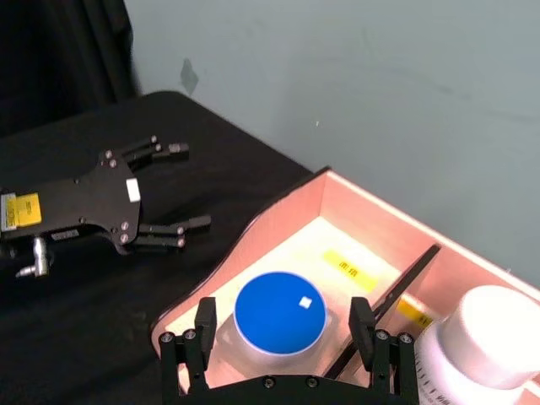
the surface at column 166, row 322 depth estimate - 0.239 m
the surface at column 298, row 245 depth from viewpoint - 0.299 m
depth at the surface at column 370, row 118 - 0.407 m
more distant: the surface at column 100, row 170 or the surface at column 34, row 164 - the surface at column 34, row 164
